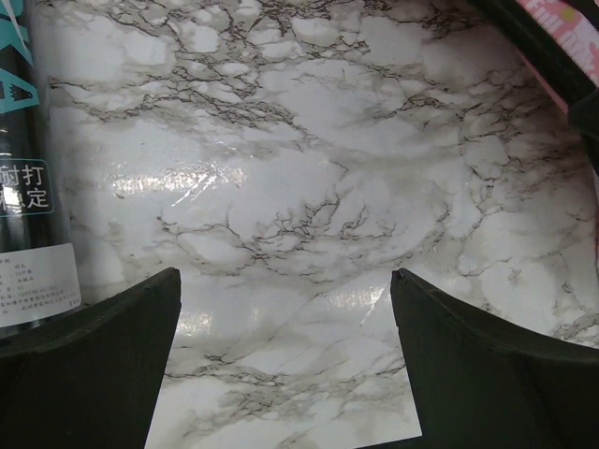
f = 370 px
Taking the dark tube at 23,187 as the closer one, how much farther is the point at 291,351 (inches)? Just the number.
3.6
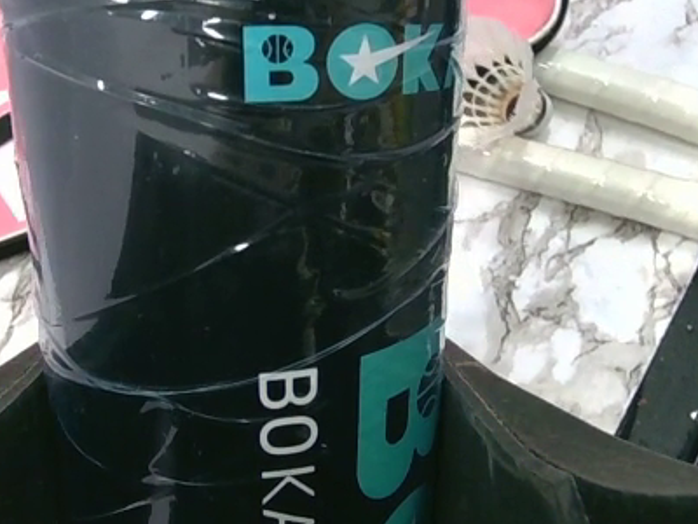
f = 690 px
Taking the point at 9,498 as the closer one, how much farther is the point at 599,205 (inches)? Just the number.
10.6
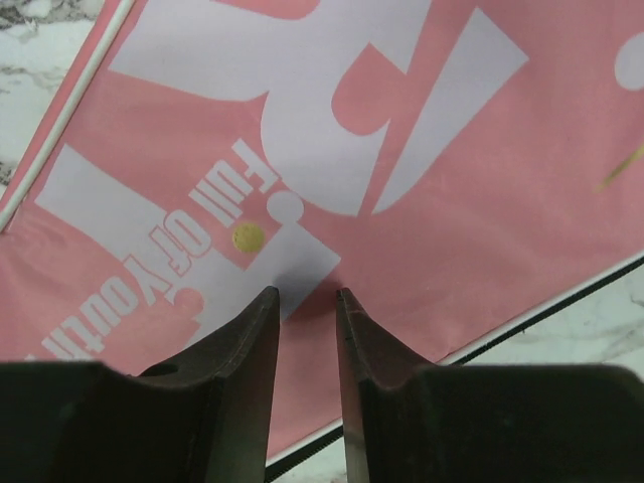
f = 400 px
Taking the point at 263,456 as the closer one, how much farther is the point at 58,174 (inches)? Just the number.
1.8
